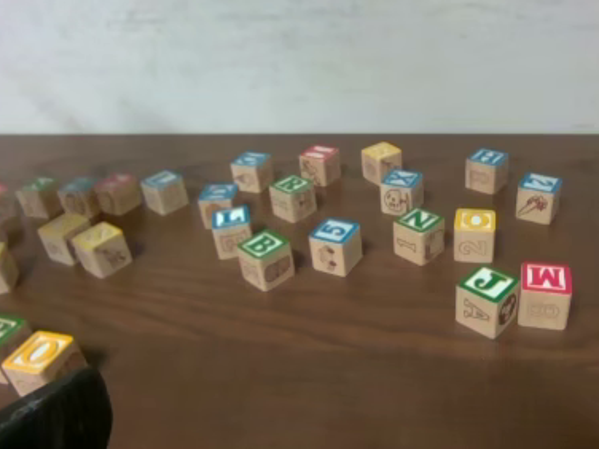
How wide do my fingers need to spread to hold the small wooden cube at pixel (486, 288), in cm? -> 4.1 cm
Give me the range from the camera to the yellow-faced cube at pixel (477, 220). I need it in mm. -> 393 mm
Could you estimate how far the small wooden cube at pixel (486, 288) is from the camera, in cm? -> 32.4 cm
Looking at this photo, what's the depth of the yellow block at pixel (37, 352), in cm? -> 30.6 cm
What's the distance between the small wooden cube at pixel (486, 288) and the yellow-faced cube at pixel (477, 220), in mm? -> 82 mm
